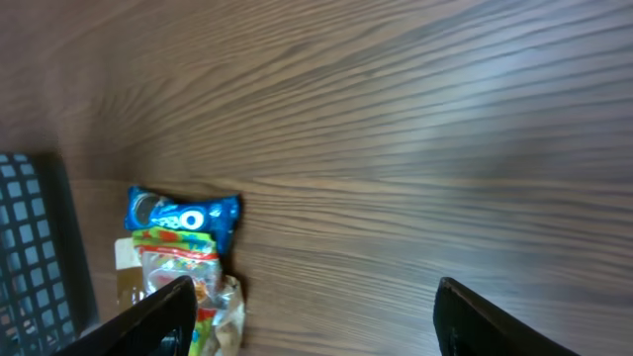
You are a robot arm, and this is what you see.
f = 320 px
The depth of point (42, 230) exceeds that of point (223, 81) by 17.5 cm.
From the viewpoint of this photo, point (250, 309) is 37.7 cm away.
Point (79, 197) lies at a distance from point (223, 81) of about 39.3 cm.
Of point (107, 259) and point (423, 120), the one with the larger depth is point (107, 259).
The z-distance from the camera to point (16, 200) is 47.7 cm.
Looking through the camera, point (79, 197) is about 54.1 cm away.
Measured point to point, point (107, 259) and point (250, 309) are 31.6 cm apart.
